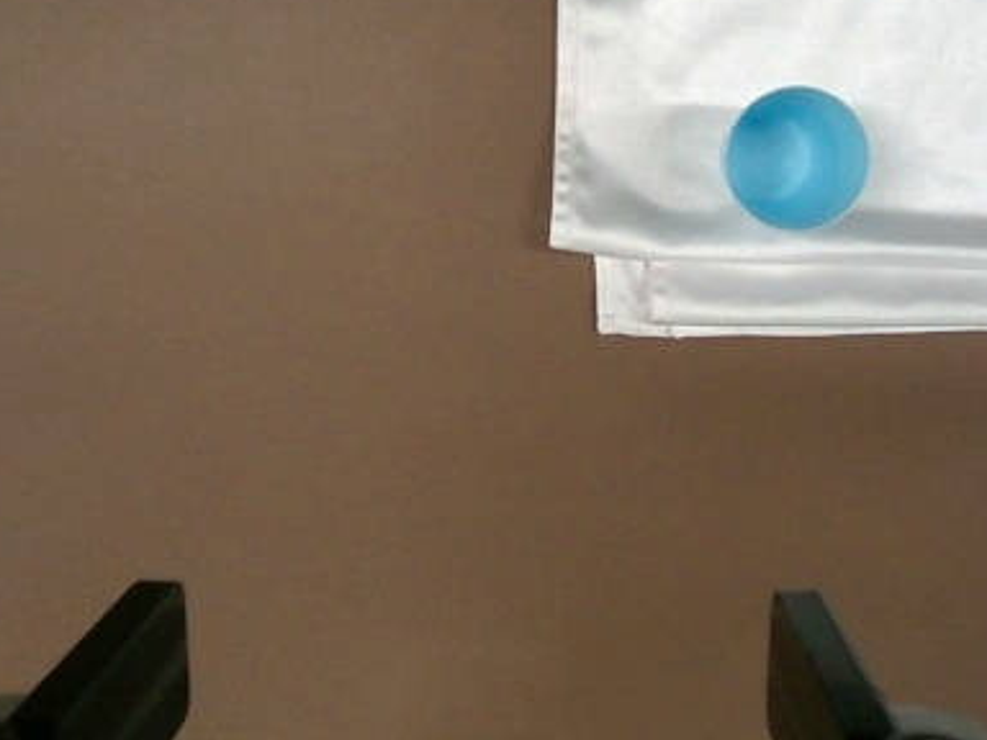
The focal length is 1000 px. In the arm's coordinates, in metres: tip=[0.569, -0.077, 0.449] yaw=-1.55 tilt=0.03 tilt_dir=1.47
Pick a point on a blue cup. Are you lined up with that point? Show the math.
Blue cup: at (795, 158)
Going straight down, the gripper lands at: (551, 300)
Gap right in the picture ≈ 0.131 m
Gap up in the picture ≈ 0.083 m
Picture right, in the arm's axes = (cos(yaw), sin(yaw)) = (cos(-1.55), sin(-1.55)) = (0.021, -1.000)
Picture up, in the arm's axes = (-sin(yaw), cos(yaw)) = (1.000, 0.021)
Move = gap right · picture right + gap up · picture up = 0.131 · (0.021, -1.000) + 0.083 · (1.000, 0.021) = (0.086, -0.129) m
New position = tip + move = (0.569, -0.077) + (0.086, -0.129) = (0.655, -0.206) m
Length of the move = √(0.086² + (-0.129)²) = 0.155 m
Lined up (within 0.02 m)? 0.155 ≥ 0.02, so no
